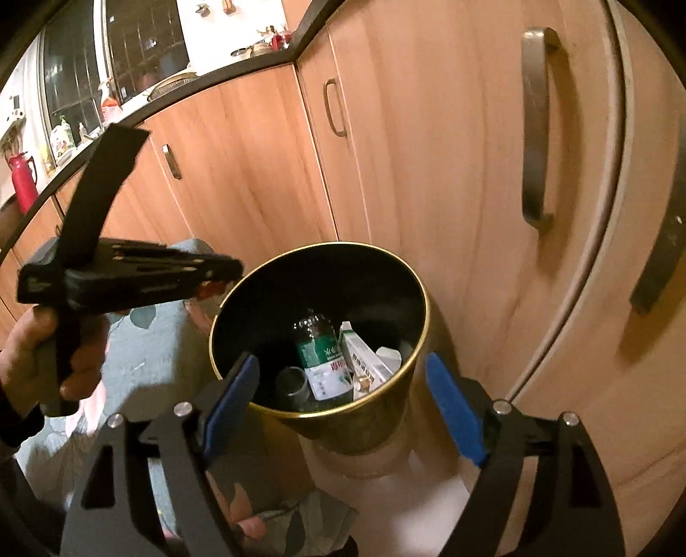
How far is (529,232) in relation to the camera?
128 mm

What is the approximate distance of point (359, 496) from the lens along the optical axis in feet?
1.28

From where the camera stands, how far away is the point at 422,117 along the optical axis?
183 millimetres

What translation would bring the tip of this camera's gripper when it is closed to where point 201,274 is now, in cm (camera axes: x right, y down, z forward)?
(-9.8, -4.3, 3.1)

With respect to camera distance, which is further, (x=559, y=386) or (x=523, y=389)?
(x=523, y=389)

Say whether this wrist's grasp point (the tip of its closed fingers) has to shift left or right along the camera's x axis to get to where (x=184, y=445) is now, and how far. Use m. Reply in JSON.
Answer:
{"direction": "left", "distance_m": 0.044}

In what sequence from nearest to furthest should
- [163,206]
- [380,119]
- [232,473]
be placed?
[232,473]
[380,119]
[163,206]

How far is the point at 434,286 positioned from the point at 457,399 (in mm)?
228

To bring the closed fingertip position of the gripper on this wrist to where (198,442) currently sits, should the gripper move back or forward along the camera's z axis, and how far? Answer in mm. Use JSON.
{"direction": "back", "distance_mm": 72}

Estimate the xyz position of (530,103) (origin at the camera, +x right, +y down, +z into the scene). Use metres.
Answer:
(0.085, -0.083, 0.075)

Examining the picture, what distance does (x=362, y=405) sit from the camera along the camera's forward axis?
19.5 centimetres

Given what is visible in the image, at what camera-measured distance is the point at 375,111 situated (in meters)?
0.26

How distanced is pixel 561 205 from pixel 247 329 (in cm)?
35.7

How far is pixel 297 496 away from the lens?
10.26 inches

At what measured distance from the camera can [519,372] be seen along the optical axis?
0.17m

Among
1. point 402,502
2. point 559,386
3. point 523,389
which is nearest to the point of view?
point 559,386

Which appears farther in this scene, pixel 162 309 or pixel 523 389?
pixel 162 309

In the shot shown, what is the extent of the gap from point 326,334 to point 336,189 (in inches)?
15.22

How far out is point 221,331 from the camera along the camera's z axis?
287 mm

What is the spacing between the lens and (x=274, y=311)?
0.38 m

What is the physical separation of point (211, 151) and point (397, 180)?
54.1cm

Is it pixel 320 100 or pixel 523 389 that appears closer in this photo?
pixel 523 389

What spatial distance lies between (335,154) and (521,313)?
0.47 meters

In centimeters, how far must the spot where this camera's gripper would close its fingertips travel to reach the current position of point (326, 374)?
25.9

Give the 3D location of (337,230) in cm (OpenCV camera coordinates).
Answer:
(-2.0, -16.8, 80.2)

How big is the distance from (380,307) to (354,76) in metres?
0.33

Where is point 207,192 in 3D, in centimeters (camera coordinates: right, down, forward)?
(-37.5, -25.3, 62.2)
